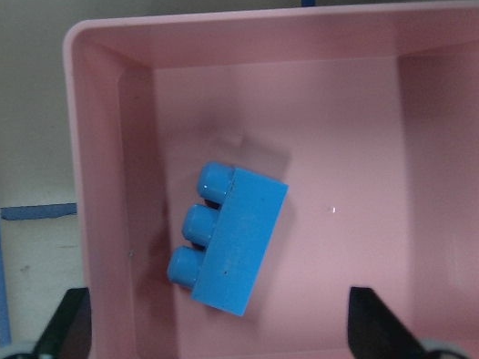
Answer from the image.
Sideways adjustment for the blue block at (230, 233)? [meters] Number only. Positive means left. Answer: -0.014
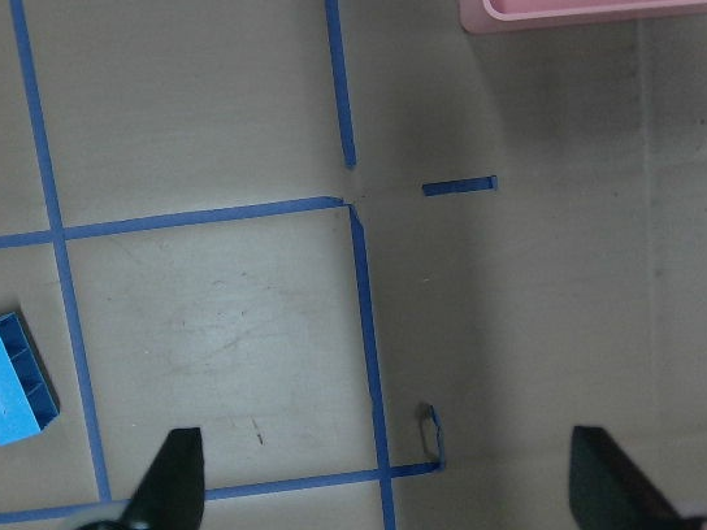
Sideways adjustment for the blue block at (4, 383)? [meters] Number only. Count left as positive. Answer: +0.280
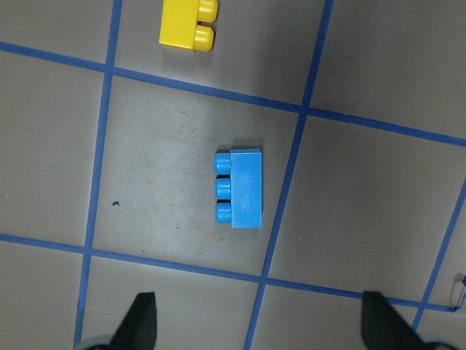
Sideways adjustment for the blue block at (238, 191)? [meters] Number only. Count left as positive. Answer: +0.010
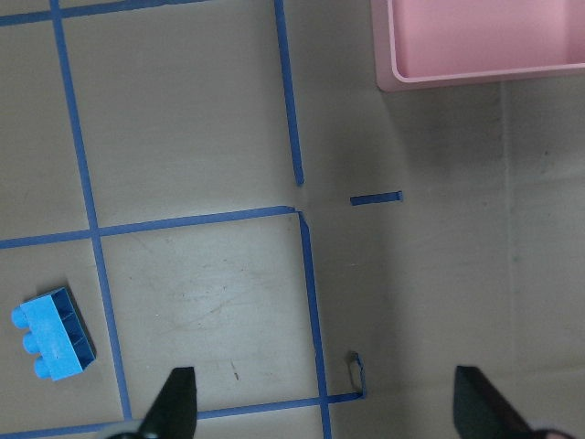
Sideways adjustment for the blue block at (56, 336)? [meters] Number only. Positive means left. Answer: +0.281
